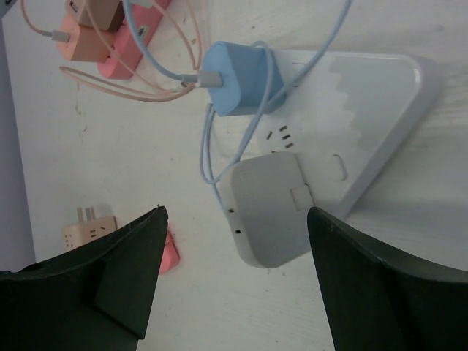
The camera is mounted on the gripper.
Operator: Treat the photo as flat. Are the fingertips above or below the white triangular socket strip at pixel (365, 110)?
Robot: The fingertips appear below the white triangular socket strip at pixel (365, 110) in the photo.
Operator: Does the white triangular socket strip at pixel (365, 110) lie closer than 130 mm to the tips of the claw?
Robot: Yep
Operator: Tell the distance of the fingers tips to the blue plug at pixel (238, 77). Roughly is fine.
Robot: Around 78 mm to the blue plug at pixel (238, 77).
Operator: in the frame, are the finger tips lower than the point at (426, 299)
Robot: Nope.
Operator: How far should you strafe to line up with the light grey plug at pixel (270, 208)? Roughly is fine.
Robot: Looks like 20 mm right.
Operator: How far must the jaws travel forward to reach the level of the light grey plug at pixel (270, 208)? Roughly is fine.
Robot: About 14 mm along the axis.
